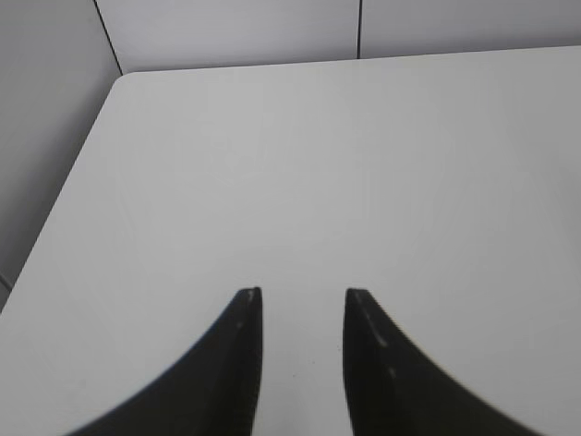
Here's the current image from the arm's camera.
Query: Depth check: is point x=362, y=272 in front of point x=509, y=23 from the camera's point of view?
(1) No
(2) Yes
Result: 2
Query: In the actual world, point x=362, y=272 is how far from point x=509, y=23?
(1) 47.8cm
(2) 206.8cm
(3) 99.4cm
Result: 1
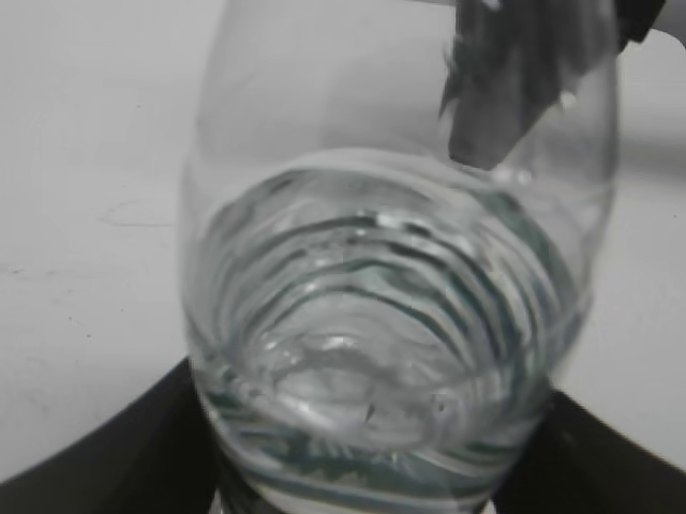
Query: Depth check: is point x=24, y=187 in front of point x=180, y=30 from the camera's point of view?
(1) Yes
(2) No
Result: 1
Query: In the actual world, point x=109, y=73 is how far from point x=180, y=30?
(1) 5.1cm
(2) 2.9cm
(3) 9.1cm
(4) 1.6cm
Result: 3
